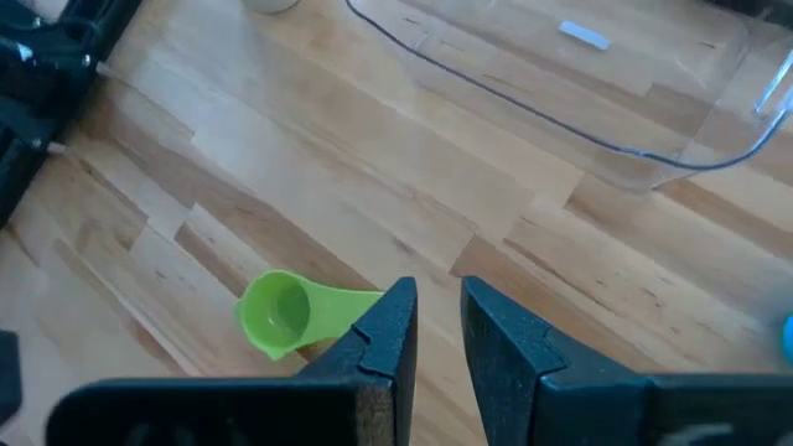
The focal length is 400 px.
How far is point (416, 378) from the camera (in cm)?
31.8
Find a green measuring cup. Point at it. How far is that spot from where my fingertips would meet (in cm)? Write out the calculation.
Where the fingertips would meet: pixel (443, 292), depth: about 10.9 cm
Green measuring cup: pixel (295, 311), depth: about 35.0 cm
Ahead = object depth - fingertip depth = 35.0 - 10.9 = 24.1 cm
Right of the fingertips: about -10.6 cm
Down from the fingertips: about 5.8 cm
Distance = sqrt(ahead^2 + right^2 + down^2) = sqrt(24.1^2 + (-10.6)^2 + 5.8^2) = 27.0 cm
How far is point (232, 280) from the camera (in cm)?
37.8
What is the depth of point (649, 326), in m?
0.278
